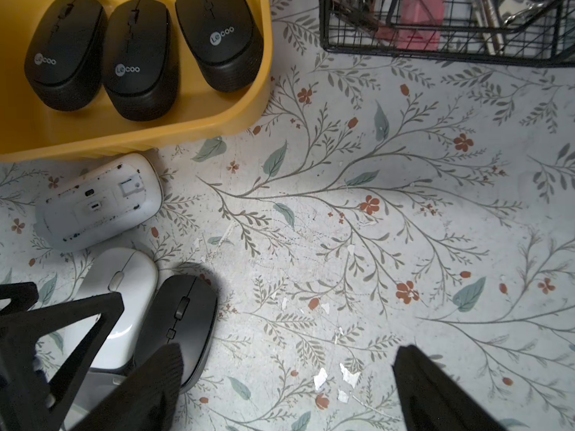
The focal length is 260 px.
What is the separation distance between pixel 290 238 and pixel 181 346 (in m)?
0.12

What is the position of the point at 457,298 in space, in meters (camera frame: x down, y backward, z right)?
(0.066, -0.221, 0.145)

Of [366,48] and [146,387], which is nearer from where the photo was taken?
[146,387]

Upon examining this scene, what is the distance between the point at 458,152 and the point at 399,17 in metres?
0.12

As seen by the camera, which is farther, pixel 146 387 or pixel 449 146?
pixel 449 146

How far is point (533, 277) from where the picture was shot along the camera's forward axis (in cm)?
21.5

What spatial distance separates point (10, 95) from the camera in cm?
22.7

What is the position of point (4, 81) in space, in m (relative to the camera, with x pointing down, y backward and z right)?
(-0.108, -0.224, -0.244)

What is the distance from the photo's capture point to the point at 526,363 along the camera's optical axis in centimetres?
21.6

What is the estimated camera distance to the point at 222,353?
0.794 ft

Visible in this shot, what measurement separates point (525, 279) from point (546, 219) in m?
0.05

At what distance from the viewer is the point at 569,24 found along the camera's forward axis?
206 millimetres

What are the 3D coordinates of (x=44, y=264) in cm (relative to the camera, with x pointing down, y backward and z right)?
(4.5, -25.9, -23.9)

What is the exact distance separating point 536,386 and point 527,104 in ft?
0.72

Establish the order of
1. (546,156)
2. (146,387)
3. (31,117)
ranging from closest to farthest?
(146,387), (546,156), (31,117)

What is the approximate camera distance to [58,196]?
0.23 m

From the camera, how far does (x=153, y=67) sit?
21.3 centimetres

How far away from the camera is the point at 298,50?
0.23 metres

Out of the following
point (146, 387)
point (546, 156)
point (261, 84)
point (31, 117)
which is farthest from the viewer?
point (31, 117)

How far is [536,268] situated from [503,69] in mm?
158

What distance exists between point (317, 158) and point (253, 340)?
0.537 ft

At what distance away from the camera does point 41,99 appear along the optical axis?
0.766 ft

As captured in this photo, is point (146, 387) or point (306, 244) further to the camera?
point (306, 244)
